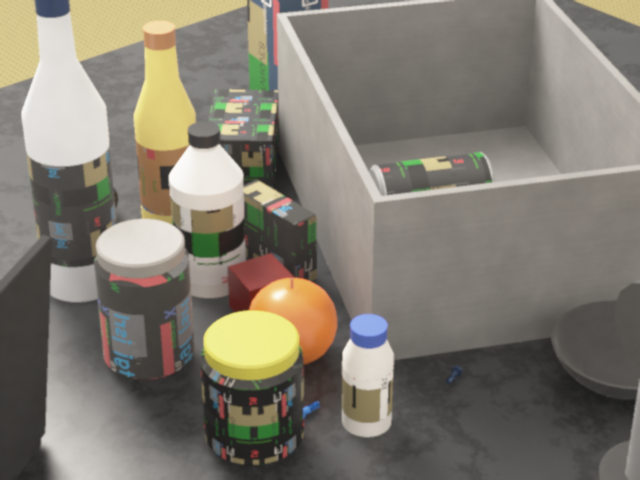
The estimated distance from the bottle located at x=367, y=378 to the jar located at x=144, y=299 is 0.20 meters.
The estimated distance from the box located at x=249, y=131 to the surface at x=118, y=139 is 0.20 meters.
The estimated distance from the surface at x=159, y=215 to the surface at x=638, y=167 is 0.48 meters.
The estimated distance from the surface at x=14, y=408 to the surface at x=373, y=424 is 0.30 meters.
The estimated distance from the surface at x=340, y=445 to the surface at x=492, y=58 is 0.58 meters.
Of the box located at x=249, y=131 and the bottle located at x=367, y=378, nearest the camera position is the bottle.
